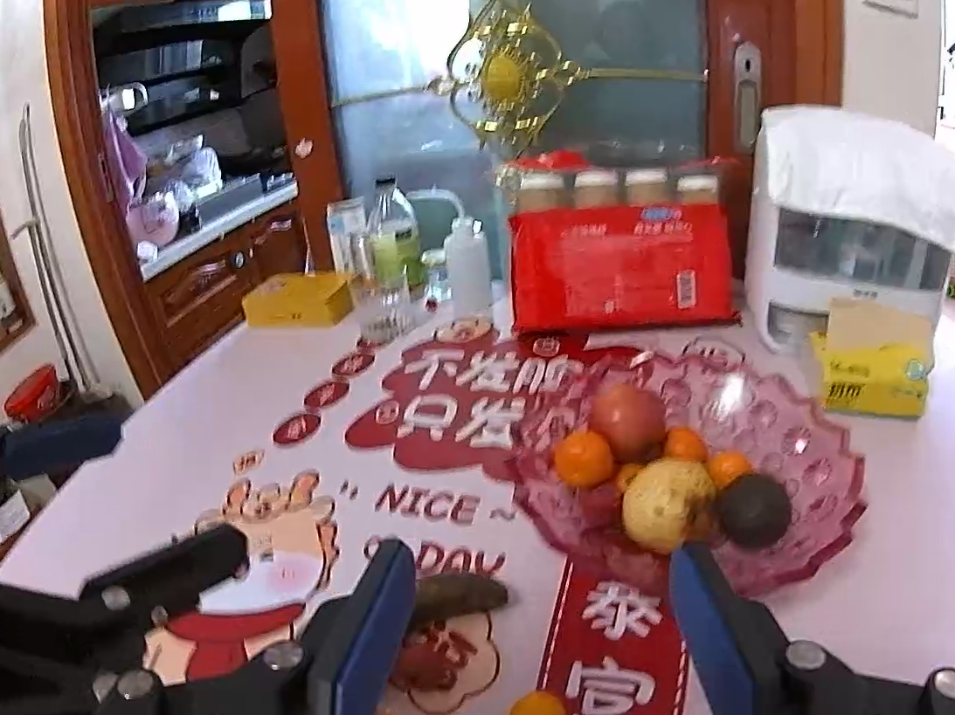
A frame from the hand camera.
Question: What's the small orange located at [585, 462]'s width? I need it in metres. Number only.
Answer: 0.045

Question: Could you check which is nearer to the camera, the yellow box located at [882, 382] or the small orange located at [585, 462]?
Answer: small orange

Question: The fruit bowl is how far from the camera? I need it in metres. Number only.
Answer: 0.472

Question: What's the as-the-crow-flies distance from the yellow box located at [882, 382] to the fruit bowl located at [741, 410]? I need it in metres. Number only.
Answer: 0.176

